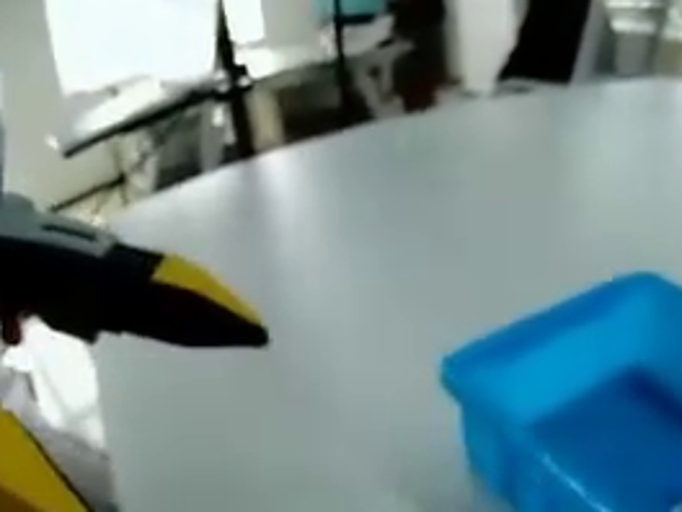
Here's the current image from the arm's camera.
[request] The desk at <311, 352> is how far from the camera?
[reply] 1.0 feet
[request] how far between the point at <600, 42> and the desk at <311, 352>
[reply] 5.2 feet
[request] how far away is the point at <236, 510> from the camera in this shot
[reply] 0.7 feet
